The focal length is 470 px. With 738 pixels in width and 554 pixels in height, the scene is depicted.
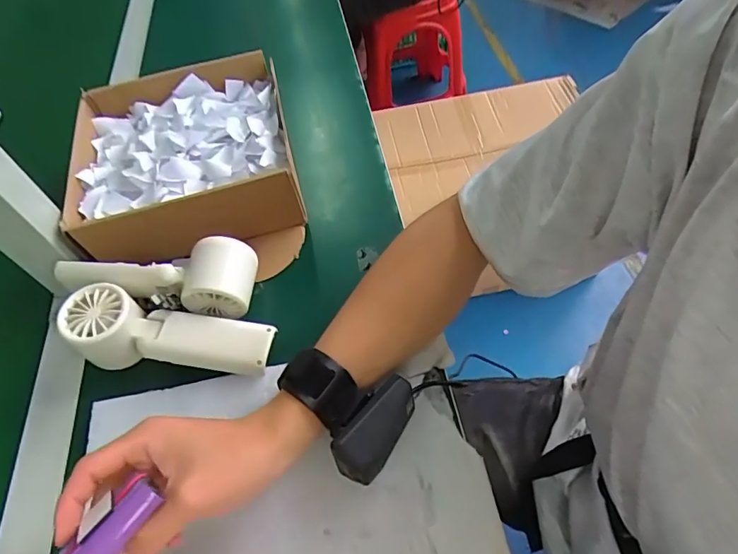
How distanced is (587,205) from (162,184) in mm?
351

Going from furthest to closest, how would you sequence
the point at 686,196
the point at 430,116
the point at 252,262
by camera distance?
the point at 430,116 > the point at 252,262 > the point at 686,196

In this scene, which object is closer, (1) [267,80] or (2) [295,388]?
(2) [295,388]

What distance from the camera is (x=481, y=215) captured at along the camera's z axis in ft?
1.146

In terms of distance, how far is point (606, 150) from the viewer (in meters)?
0.283

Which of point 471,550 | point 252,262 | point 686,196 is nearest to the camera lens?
point 686,196

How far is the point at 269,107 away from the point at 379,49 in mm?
920

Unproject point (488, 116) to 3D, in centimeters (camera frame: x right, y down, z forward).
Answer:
(29.3, -39.2, 115.9)

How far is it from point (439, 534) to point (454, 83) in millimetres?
1387

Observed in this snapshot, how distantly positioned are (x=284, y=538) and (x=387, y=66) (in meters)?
1.312

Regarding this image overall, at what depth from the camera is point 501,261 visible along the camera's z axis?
34.8cm

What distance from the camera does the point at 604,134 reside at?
0.279 m

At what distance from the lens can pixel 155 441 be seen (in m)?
0.275

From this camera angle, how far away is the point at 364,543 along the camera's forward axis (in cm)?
30.5

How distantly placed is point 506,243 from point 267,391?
0.211 meters

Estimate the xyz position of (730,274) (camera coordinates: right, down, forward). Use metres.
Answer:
(0.162, -0.001, 0.213)

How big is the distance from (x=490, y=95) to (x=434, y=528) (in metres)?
1.120

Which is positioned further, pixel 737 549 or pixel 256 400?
pixel 256 400

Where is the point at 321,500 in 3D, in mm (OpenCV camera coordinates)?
(-31, 150, 317)

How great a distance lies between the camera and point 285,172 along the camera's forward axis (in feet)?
1.336

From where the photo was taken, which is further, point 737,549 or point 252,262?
point 252,262

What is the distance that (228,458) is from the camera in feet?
0.898

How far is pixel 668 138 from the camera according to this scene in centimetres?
24.4
